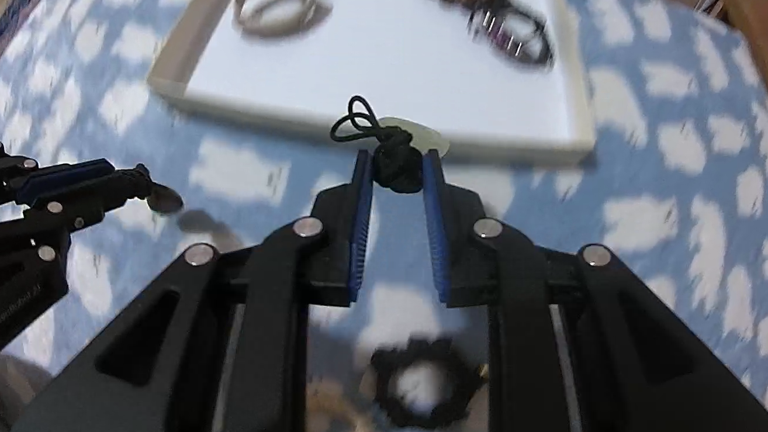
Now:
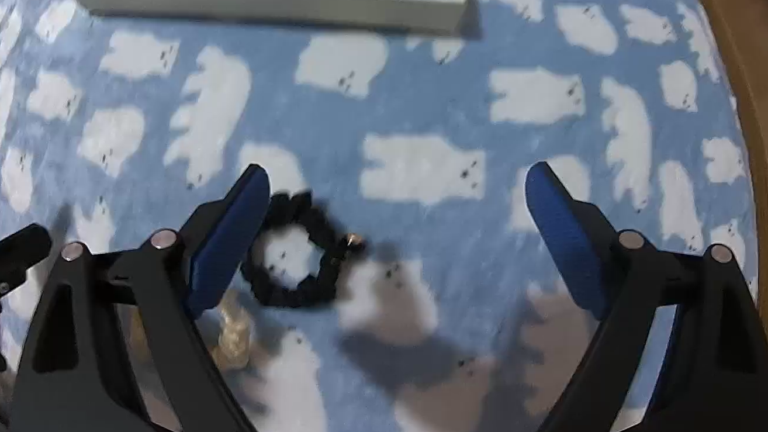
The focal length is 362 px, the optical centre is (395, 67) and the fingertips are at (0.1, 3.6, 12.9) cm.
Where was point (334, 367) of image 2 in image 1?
out of view
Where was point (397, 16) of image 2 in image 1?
[529, 155]
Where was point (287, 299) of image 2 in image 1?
[422, 423]
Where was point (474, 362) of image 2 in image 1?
out of view
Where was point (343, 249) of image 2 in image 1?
[477, 377]
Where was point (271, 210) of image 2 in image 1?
[412, 352]
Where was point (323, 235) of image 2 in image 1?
[456, 366]
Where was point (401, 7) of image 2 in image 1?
[534, 151]
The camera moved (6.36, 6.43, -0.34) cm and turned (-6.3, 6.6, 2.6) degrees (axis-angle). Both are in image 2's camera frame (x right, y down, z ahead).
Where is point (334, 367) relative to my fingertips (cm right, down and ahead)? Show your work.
Same point in image 1: out of view, so can't triangulate
Depth ≈ 14.1 cm
Right of the camera ≈ -3.3 cm
Down from the camera ≈ 16.0 cm
From the fingertips = (right, down, depth) - fingertips = (-3.3, 16.0, 14.1) - (0.1, 3.6, 12.9) = (-3.4, 12.4, 1.2) cm
Between the fingers? no
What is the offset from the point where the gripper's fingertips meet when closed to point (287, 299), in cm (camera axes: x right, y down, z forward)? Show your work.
Same point in image 1: (422, 423)
Lens distortion: too large to triangulate
Depth ≈ 15.0 cm
Right of the camera ≈ -5.5 cm
Down from the camera ≈ 11.7 cm
From the fingertips = (right, down, depth) - fingertips = (-5.5, 11.7, 15.0) - (0.1, 3.6, 12.9) = (-5.6, 8.1, 2.1) cm
Between the fingers? no
